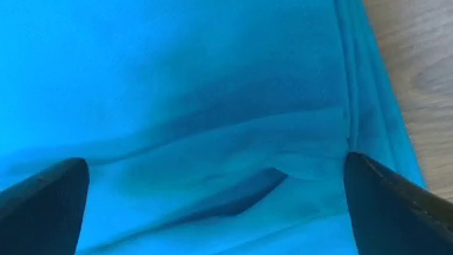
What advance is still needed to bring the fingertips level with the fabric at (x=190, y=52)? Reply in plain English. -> The approach depth from the fingertips to the fabric is about 4.1 cm.
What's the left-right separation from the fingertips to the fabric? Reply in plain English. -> In the left-right direction, the fabric is displaced from the claw by 0.9 cm to the left.
